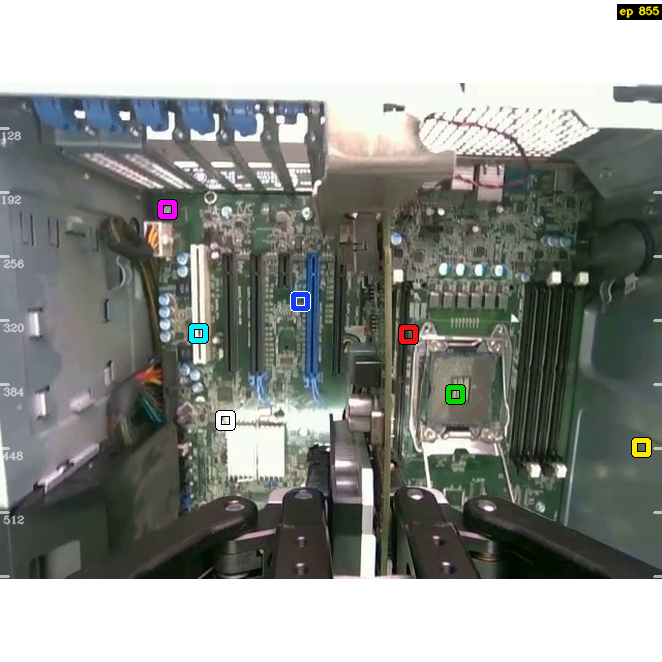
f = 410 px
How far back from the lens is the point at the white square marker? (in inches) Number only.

12.4

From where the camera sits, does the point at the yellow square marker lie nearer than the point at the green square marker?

Yes

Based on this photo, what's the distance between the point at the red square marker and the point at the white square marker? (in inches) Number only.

6.1

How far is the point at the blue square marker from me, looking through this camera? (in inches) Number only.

12.0

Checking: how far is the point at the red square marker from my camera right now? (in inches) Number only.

12.1

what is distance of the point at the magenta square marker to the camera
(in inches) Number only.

11.6

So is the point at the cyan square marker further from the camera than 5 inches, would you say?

Yes

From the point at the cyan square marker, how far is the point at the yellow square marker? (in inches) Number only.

11.8

